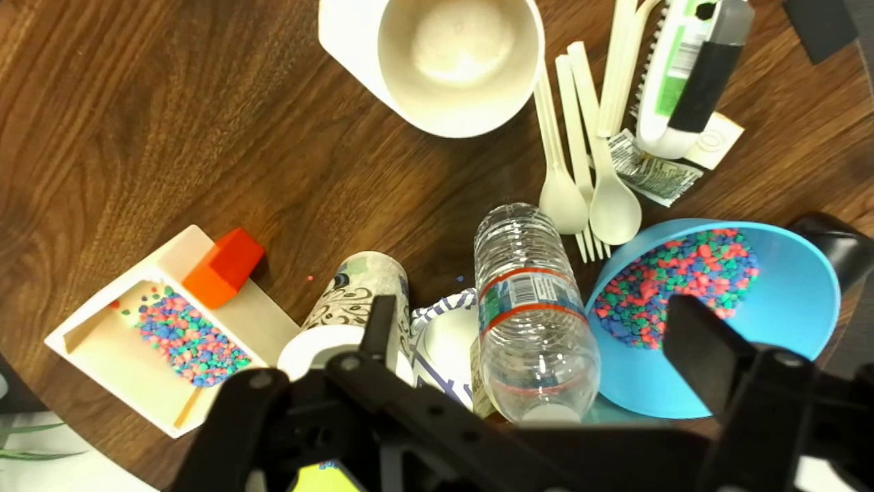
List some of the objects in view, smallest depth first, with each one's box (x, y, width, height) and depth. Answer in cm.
- clear plastic bottle: [475, 203, 125, 219], 23.4 cm
- small condiment packet: [684, 112, 60, 58], 32.2 cm
- beige bowl: [378, 0, 167, 138], 33.2 cm
- red plastic block: [182, 228, 83, 81], 35.7 cm
- small condiment packet: [608, 129, 95, 78], 36.4 cm
- white plastic spoon: [534, 66, 55, 169], 37.4 cm
- white plastic spoon: [568, 42, 74, 203], 37.6 cm
- blue bowl: [587, 219, 254, 200], 37.8 cm
- white plastic fork: [556, 55, 54, 207], 38.7 cm

